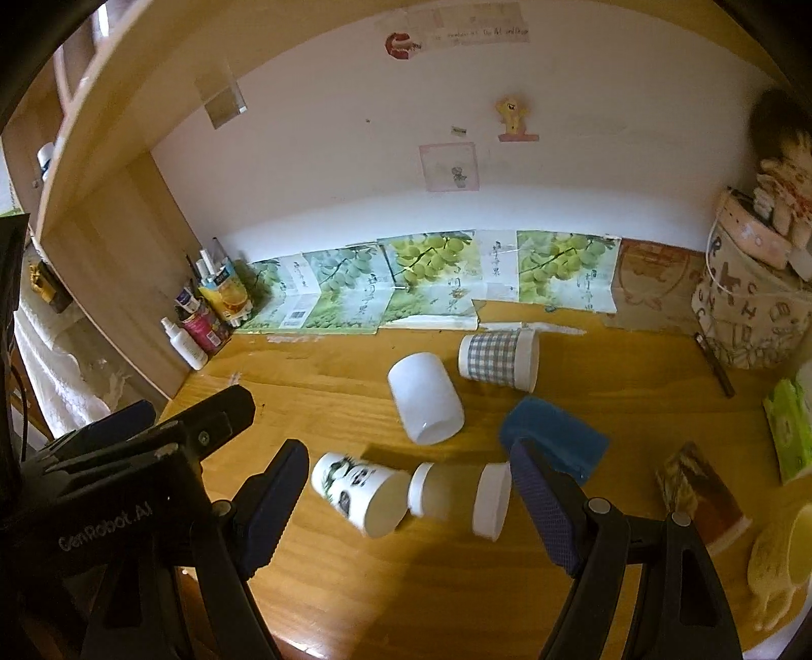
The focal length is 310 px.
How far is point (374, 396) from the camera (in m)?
0.400
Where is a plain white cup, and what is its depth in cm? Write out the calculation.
Position in the image: (430, 408)
Opposite edges: (408, 356), (443, 440)
Apparent size = √((443 - 408)² + (440 - 356)²) = 91 px
True size ≈ 10.0 cm
Distance from the camera = focal length × true size / apparent size = 310 × 10.0 / 91 = 34.1 cm
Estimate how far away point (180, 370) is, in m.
0.524
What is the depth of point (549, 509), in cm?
8.0
